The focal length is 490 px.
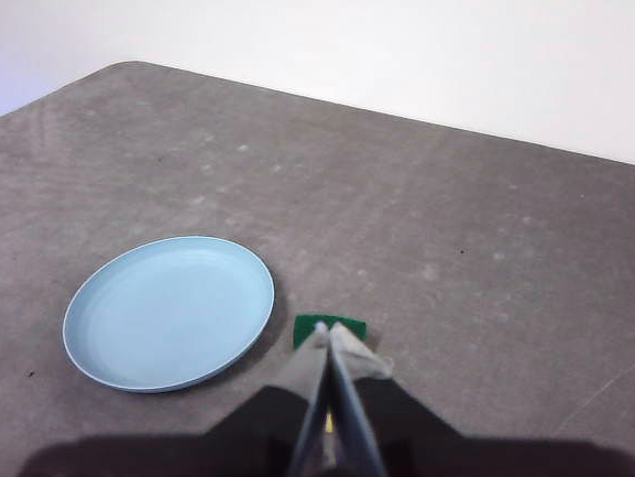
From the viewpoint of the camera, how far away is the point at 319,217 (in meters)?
0.63

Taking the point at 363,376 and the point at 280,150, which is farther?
the point at 280,150

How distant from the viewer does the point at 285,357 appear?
0.47 m

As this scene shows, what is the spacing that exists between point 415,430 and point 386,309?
0.44 metres

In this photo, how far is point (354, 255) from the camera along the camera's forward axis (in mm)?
574

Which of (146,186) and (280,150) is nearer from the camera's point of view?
(146,186)

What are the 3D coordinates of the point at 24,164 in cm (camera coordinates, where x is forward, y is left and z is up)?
(73.4, 42.3, 10.7)

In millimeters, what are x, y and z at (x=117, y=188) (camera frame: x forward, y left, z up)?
(683, 271, 67)

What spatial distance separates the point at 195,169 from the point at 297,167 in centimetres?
14.7

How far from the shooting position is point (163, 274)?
0.55m

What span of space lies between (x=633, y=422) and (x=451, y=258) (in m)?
0.23

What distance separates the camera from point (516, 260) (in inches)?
22.02

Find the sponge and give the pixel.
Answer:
[329,329]

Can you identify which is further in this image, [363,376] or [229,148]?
[229,148]

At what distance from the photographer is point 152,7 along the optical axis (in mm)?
922

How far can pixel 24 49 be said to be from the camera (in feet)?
3.65

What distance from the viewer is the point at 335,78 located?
84.5 cm

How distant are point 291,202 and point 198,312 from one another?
210 millimetres
